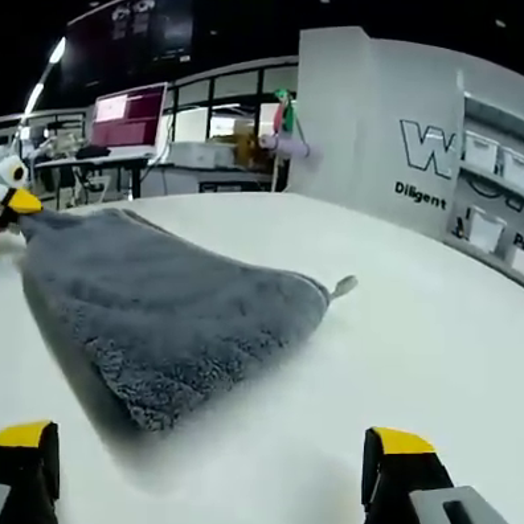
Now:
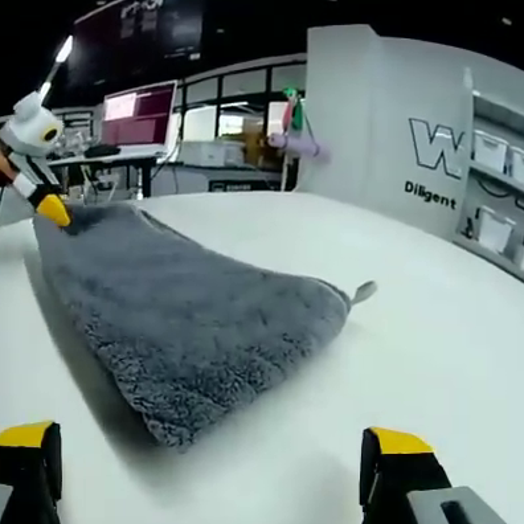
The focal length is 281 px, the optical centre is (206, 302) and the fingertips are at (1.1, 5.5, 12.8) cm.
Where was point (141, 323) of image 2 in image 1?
[125, 317]
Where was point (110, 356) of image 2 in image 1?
[95, 350]
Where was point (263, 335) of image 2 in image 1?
[242, 327]
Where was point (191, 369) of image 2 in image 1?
[171, 359]
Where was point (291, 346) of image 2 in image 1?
[269, 337]
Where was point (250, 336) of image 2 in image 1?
[229, 328]
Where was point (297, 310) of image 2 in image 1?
[275, 303]
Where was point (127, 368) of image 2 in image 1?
[111, 359]
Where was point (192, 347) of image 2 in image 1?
[173, 338]
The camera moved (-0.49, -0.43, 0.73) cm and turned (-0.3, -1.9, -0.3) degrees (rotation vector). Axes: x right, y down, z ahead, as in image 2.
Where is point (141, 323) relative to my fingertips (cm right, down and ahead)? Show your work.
Same point in image 1: (125, 317)
Lens distortion: small
Without the rotation = (125, 317) rotated by (0.3, 1.9, 0.3) degrees = (135, 315)
Disparity in y = 315 - 323 = -8 px, too small to triangulate
Estimated depth ≈ 17.0 cm
Right of the camera = (x - centre x) * depth / focal length = (141 - 206) * 17.0 / 281 = -3.9 cm
Down from the camera = (y - centre y) * depth / focal length = (323 - 302) * 17.0 / 281 = 1.3 cm
Offset = (right, down, depth) - fingertips = (-3.9, 1.3, 17.0) - (1.1, 5.5, 12.8) = (-5.0, -4.2, 4.2) cm
If I closed now, would that point be between the fingertips? no
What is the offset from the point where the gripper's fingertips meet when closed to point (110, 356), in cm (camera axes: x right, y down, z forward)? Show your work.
Same point in image 1: (95, 350)
Lens distortion: small
Without the rotation = (95, 350) rotated by (0.3, 1.9, 0.3) degrees = (105, 347)
Disparity in y = 347 - 356 = -9 px, too small to triangulate
Estimated depth ≈ 14.3 cm
Right of the camera ≈ -5.2 cm
Down from the camera ≈ 2.9 cm
Offset = (right, down, depth) - fingertips = (-5.2, 2.9, 14.3) - (1.1, 5.5, 12.8) = (-6.3, -2.6, 1.5) cm
If I closed now, would that point be between the fingertips? no
